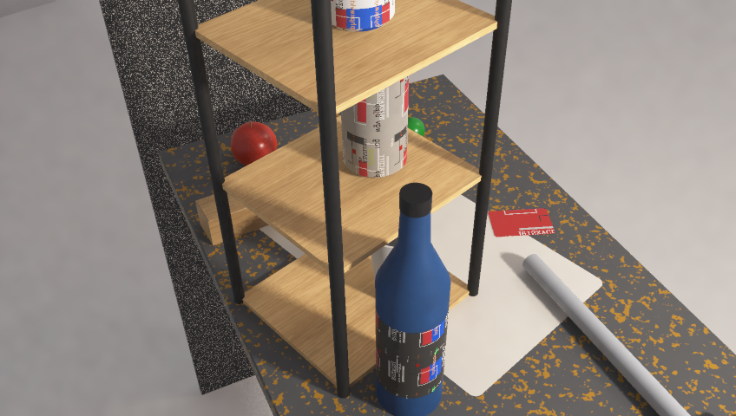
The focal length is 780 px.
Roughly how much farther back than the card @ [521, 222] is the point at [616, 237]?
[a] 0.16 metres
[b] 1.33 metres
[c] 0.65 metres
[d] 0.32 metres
[b]
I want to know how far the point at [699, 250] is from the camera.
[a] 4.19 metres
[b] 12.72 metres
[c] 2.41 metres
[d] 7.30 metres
[c]
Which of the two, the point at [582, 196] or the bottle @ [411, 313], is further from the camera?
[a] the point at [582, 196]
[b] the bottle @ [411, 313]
[a]
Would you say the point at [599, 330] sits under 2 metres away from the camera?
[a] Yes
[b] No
[a]
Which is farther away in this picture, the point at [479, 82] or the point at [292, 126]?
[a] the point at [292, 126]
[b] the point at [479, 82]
[b]
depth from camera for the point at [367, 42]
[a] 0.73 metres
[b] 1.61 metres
[a]
